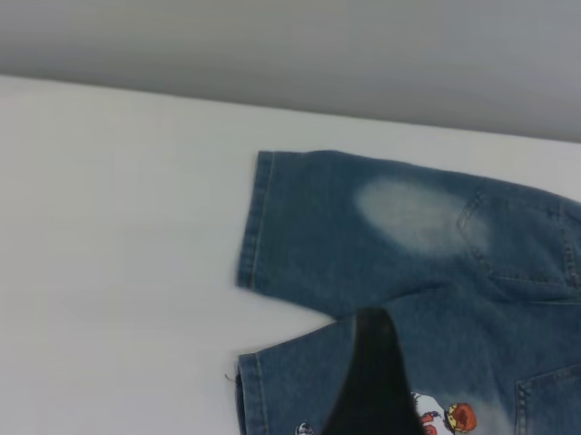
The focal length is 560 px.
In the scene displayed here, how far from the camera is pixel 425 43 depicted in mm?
707

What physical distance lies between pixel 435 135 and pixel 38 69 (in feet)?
1.68

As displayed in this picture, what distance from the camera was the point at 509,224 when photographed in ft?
2.17

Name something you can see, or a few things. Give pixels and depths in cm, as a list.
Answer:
- printed leg [440, 363]: 52.7 cm

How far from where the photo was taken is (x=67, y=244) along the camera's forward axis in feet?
1.80

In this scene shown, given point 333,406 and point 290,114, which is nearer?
point 333,406

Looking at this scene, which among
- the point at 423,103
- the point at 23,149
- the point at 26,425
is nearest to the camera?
the point at 26,425

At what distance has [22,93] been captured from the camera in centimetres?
65.4

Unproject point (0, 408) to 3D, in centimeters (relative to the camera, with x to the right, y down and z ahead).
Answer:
(-23.0, 15.2, 45.2)

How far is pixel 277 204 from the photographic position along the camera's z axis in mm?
616

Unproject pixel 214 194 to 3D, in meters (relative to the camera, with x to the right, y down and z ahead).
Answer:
(-0.082, -0.025, 0.617)

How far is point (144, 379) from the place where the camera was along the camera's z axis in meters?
0.49

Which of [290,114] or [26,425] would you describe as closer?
[26,425]

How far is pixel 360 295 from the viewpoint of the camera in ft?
1.84

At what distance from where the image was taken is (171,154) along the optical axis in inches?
25.17

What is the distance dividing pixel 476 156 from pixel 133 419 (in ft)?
1.70

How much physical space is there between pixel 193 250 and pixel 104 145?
0.546 feet

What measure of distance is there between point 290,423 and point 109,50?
19.34 inches
